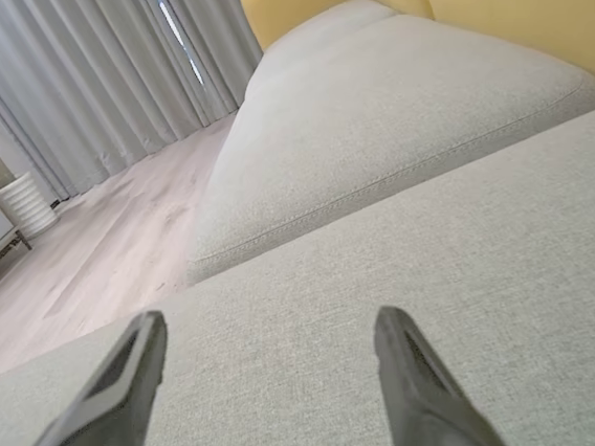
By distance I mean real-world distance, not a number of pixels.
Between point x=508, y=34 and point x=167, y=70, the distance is 315.3 centimeters.
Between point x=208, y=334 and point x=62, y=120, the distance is 396.3 centimeters.
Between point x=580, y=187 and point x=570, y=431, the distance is 18.3 centimeters.
